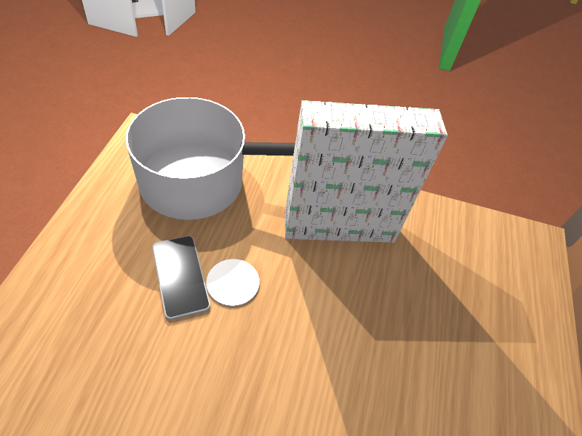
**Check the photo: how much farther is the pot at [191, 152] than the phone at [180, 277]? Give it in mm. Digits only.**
175

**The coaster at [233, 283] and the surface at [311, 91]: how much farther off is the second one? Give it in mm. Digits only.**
1368

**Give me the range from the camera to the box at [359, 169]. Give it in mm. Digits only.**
692

